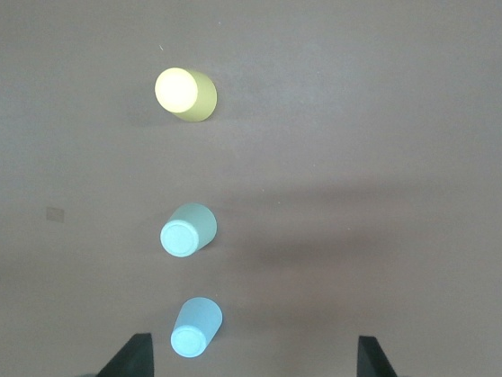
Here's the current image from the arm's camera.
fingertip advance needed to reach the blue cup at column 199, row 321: 37.3 centimetres
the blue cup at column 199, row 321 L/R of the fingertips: Left
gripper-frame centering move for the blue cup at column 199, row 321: 11.7 centimetres left / 15.0 centimetres down
